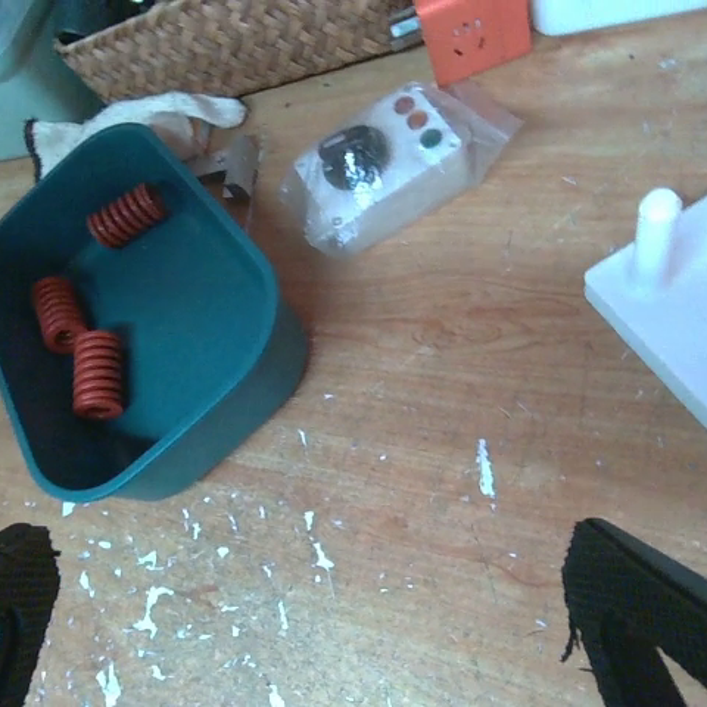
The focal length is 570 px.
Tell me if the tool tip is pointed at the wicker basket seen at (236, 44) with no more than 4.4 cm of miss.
no
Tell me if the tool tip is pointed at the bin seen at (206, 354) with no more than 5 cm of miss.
no
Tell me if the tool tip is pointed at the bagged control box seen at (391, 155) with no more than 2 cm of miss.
no
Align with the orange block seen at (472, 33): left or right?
right
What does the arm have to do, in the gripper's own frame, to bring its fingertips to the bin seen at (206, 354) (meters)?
left: 0.066 m / down: 0.090 m / forward: 0.245 m
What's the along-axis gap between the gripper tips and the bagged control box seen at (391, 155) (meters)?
roughly 0.255 m
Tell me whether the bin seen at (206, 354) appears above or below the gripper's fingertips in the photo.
above
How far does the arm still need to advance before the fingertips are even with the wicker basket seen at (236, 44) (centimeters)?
roughly 37.4 cm
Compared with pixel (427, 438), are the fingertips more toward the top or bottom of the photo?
bottom
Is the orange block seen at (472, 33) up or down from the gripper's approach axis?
up
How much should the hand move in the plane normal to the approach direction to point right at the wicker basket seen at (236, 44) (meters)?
left: 0.055 m / up: 0.084 m
